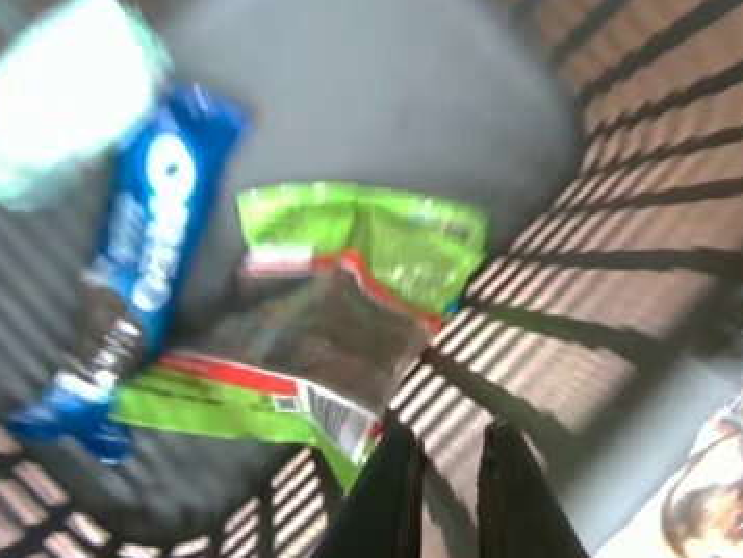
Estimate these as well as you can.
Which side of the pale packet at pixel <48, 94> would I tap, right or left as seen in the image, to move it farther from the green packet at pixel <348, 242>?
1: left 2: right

2

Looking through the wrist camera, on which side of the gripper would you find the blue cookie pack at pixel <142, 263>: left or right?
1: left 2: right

1

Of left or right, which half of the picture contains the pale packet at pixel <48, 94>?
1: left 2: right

1

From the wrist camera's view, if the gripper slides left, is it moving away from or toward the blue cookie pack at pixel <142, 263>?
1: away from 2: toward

2

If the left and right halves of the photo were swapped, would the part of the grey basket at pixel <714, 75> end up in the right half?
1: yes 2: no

2

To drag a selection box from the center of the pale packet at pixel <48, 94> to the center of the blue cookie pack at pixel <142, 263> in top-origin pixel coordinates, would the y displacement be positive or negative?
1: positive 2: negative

1

